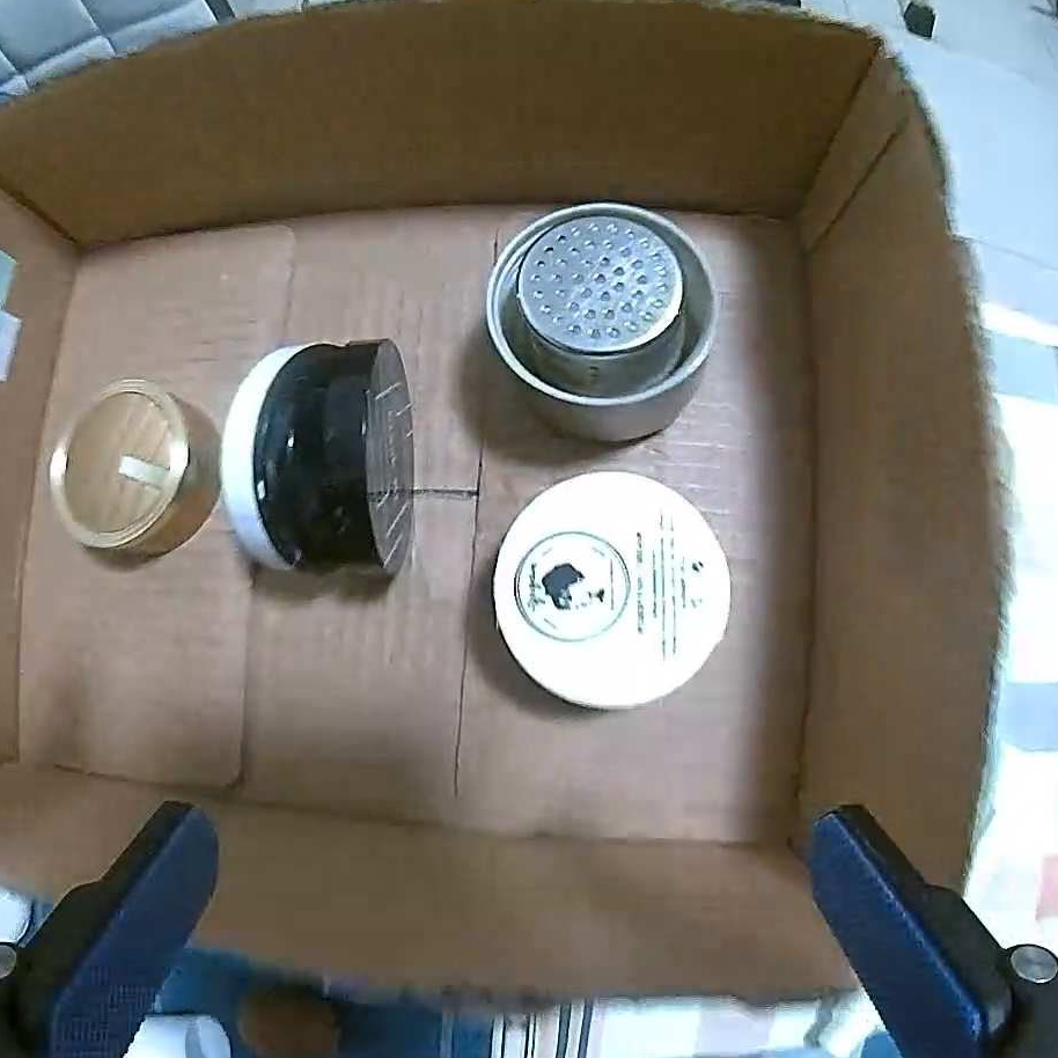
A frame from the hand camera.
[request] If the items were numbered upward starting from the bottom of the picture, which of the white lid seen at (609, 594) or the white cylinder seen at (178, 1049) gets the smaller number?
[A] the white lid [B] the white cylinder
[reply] [B] the white cylinder
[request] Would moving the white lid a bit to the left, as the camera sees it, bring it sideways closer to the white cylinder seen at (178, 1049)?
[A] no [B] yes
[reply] [B] yes
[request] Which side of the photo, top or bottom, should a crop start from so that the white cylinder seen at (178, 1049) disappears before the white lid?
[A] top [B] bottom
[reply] [B] bottom
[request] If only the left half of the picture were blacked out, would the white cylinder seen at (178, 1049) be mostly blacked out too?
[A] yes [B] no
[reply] [A] yes
